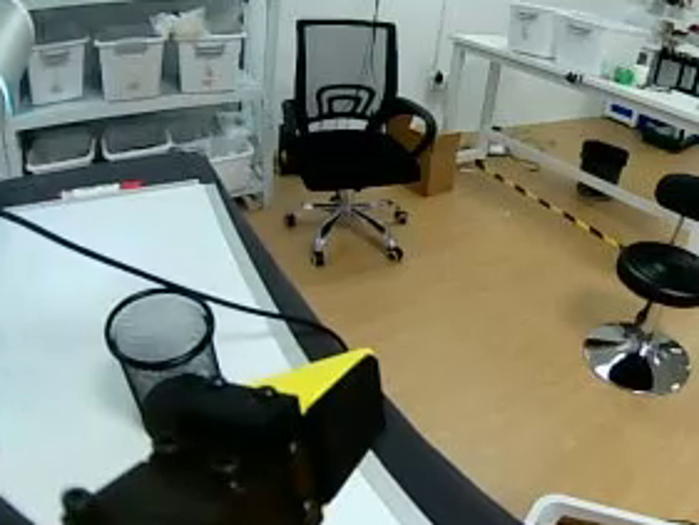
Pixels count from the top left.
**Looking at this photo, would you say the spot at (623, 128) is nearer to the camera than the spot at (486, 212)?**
no

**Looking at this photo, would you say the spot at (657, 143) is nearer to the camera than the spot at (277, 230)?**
no

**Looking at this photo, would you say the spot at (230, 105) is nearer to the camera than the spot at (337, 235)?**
no

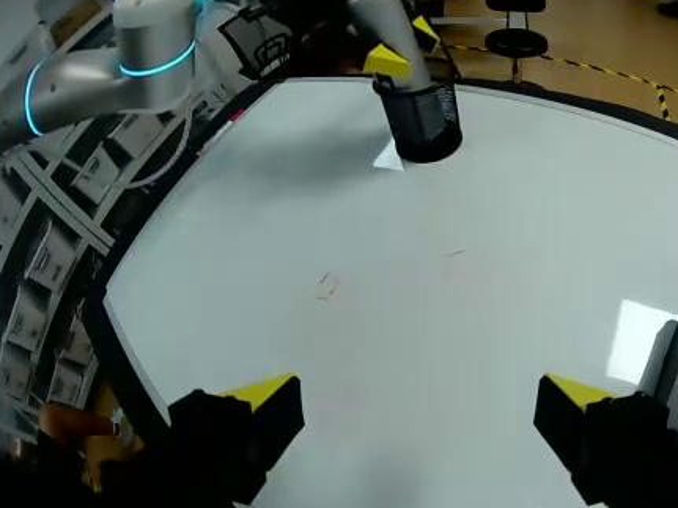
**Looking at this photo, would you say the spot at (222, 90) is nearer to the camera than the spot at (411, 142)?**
no

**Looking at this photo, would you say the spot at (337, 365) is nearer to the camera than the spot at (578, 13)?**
yes

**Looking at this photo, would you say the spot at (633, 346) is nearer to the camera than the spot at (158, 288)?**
yes

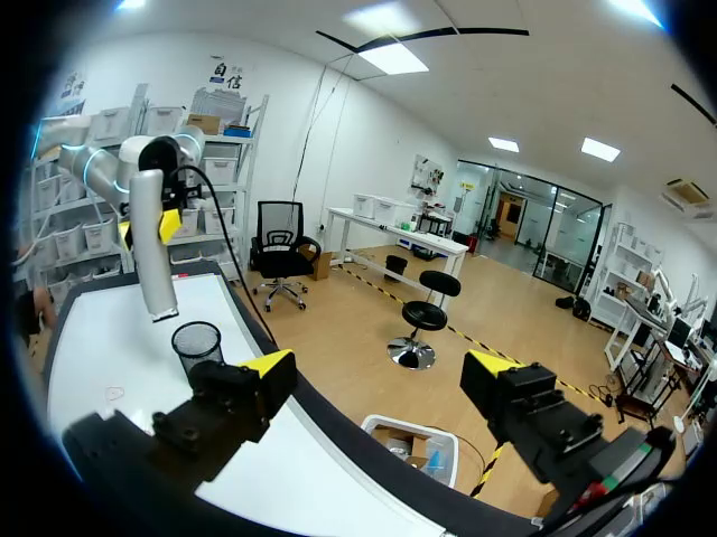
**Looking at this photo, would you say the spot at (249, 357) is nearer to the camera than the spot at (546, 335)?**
yes

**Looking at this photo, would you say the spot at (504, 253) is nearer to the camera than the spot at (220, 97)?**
no

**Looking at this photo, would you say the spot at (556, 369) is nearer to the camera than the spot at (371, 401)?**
no

